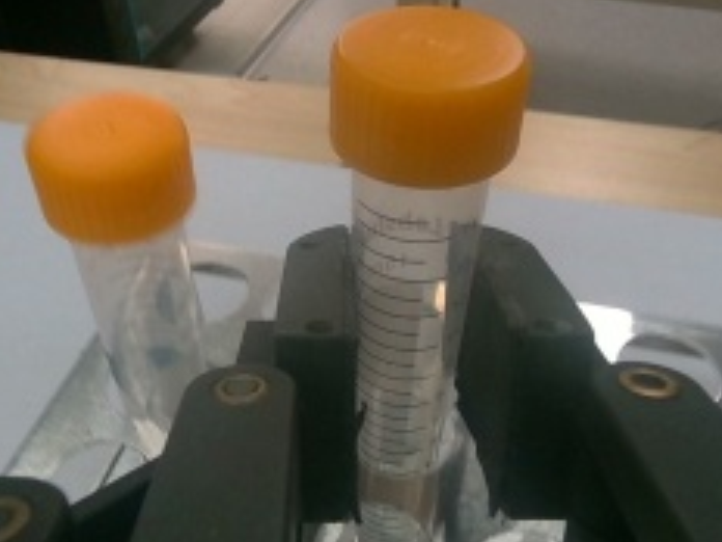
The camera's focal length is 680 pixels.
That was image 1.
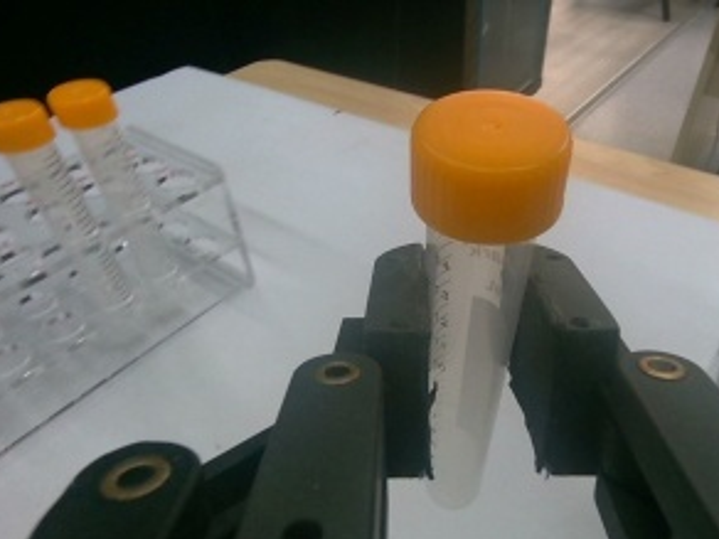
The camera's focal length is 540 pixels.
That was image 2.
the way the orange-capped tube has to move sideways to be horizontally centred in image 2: left.
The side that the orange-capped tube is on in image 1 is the left.
